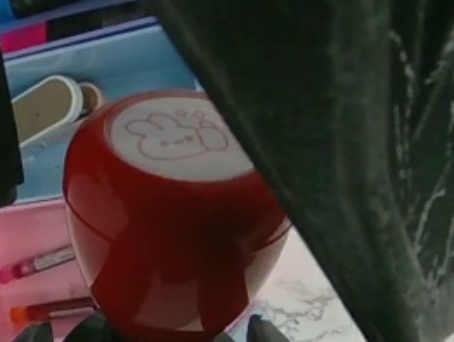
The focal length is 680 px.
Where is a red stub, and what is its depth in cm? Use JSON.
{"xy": [177, 230], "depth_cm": 9.2}
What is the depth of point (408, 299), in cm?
6.7
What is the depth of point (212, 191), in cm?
9.1
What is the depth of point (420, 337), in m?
0.073
